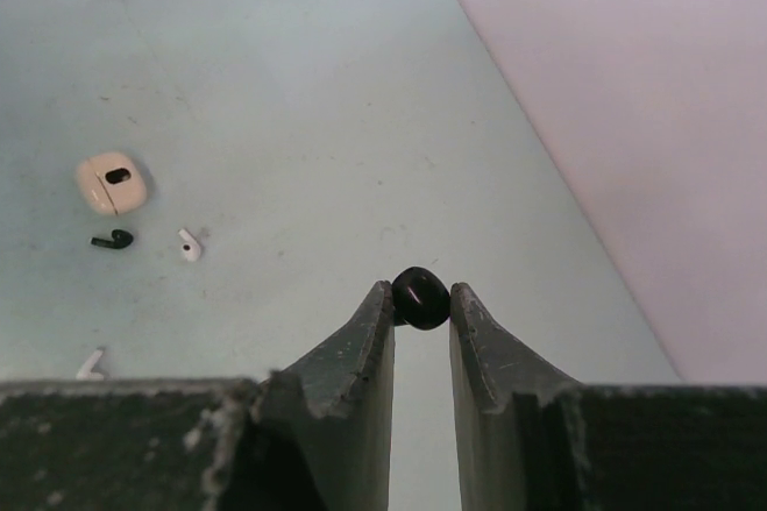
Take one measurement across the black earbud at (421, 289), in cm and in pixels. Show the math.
Real span ≈ 1.7 cm
Opposite edges: (421, 268), (421, 328)
Apparent span = 328 − 268 = 60 px
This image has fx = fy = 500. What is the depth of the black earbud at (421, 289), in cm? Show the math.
Depth = focal length × real span ÷ apparent span = 500 × 1.7 ÷ 60 = 14.2 cm
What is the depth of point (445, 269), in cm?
55.5
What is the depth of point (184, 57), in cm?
49.7
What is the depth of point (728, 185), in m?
0.518
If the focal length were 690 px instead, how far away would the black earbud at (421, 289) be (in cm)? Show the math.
Depth = focal length × real span ÷ apparent span = 690 × 1.7 ÷ 60 = 19.6 cm
